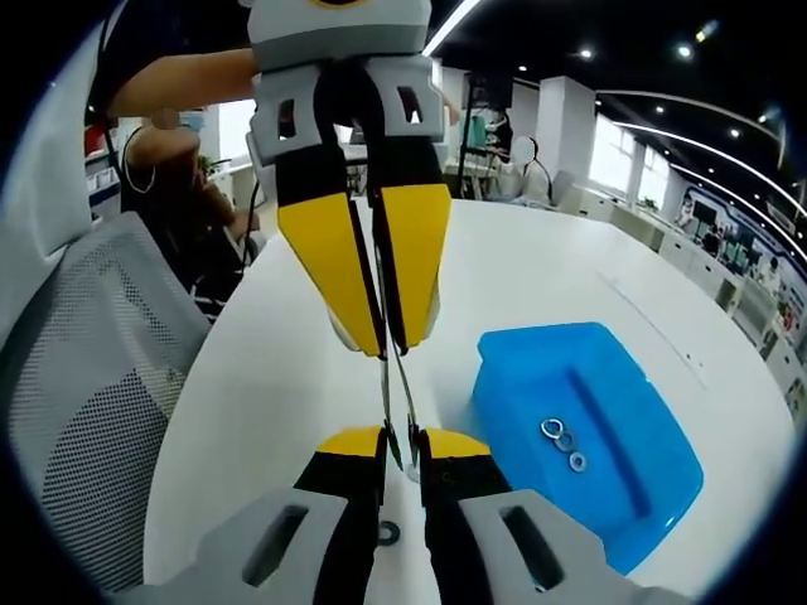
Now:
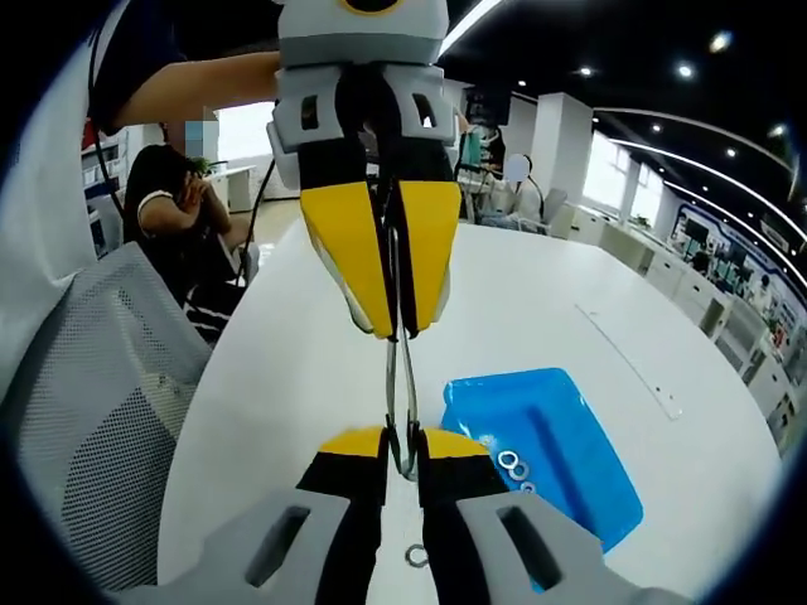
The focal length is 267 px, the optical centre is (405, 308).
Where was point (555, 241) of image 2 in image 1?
[567, 217]
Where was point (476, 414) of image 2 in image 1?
[513, 374]
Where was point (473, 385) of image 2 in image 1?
[509, 338]
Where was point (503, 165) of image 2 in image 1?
[510, 148]
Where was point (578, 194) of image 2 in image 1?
[585, 177]
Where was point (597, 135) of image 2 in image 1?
[600, 118]
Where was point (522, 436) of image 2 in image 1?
[564, 401]
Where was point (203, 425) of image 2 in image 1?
[198, 403]
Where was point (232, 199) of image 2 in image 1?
[237, 198]
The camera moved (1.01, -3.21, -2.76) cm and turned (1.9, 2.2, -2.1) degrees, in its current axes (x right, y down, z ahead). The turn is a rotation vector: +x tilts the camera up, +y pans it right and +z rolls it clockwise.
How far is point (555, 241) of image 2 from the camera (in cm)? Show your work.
Match in image 1: (567, 217)
Lens distortion: too large to triangulate
Estimated depth: about 81.7 cm
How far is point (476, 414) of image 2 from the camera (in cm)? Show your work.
Match in image 1: (513, 374)
Lens distortion: too large to triangulate
Estimated depth: about 21.5 cm
